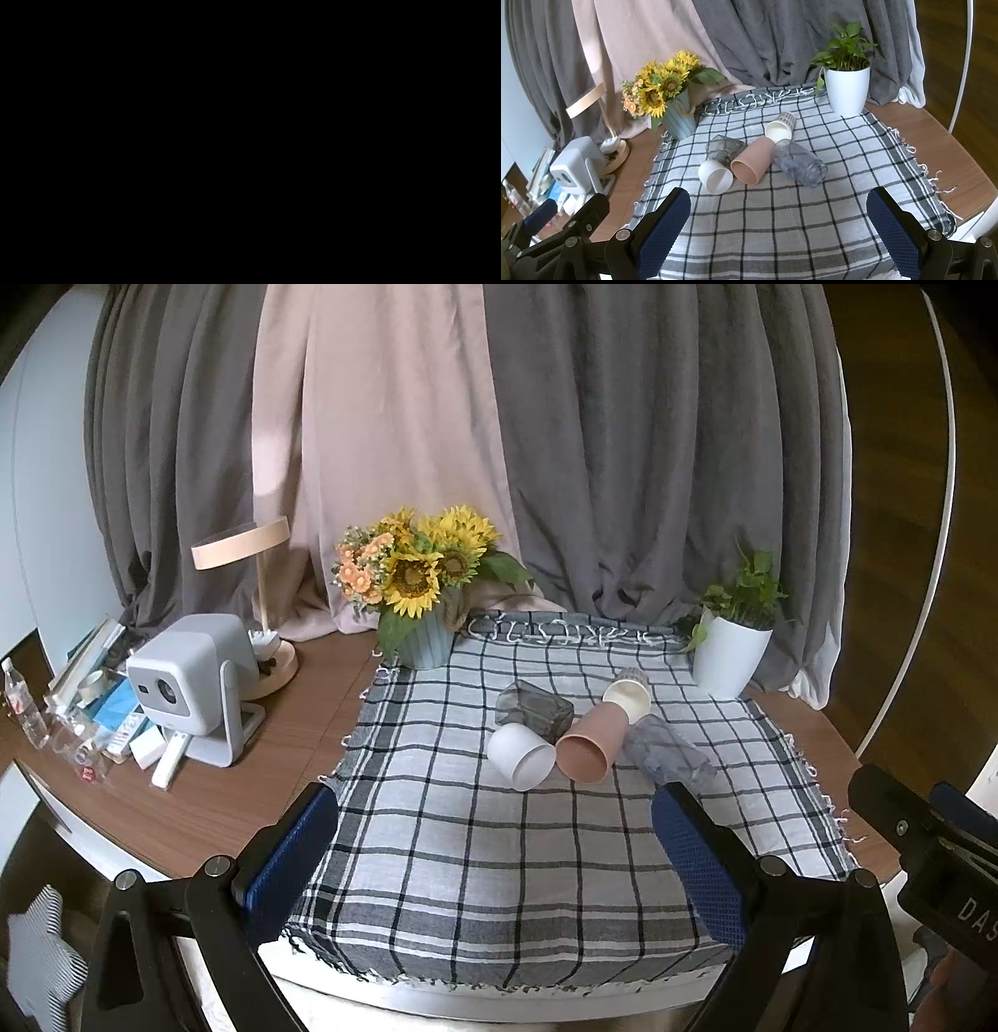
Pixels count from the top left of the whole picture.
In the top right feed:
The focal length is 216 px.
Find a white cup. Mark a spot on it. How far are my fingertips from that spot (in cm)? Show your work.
Where the fingertips would meet: at (779, 186), depth ~ 12.9 cm
White cup: at (714, 176), depth ~ 45.0 cm
Forward = object depth - fingertip depth = 45.0 - 12.9 = 32.1 cm
Right of the fingertips ~ -13.9 cm
Down from the fingertips ~ 7.1 cm
Straight-line distance = sqrt(forward**2 + right**2 + down**2) = sqrt(32.1**2 + (-13.9)**2 + 7.1**2) = 35.7 cm
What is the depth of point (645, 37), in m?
0.59
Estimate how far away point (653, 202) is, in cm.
46.5
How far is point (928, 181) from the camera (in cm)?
37.9
